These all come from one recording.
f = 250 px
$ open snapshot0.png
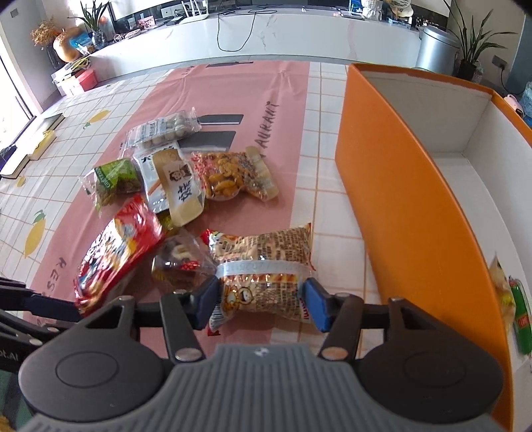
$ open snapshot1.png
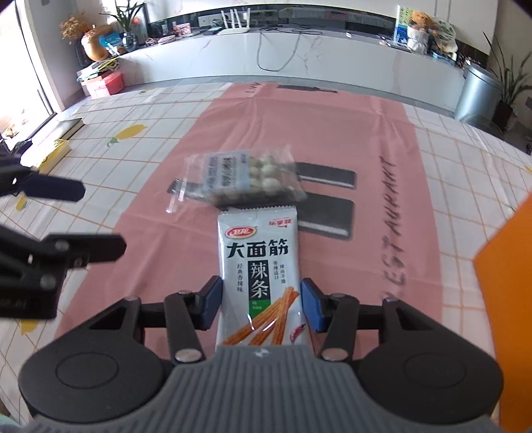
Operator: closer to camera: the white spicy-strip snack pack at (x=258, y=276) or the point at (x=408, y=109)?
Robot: The white spicy-strip snack pack at (x=258, y=276)
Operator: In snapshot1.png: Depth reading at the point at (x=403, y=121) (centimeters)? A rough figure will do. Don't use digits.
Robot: Twenty-nine centimetres
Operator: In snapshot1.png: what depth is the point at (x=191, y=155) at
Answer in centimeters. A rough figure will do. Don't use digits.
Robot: Twenty-seven centimetres
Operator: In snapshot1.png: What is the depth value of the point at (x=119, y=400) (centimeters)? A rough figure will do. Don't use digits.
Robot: Four centimetres
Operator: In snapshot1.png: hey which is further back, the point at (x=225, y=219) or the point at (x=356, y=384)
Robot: The point at (x=225, y=219)
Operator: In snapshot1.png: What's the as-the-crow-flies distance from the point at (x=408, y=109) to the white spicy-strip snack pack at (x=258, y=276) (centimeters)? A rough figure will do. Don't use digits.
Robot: Thirty-seven centimetres
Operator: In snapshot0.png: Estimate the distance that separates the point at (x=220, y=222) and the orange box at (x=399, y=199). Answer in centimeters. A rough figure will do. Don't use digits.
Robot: Sixteen centimetres
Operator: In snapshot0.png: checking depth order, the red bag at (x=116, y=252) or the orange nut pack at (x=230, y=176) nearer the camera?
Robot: The red bag
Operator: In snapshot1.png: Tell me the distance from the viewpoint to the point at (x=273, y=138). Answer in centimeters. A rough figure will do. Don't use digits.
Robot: Twenty-seven centimetres
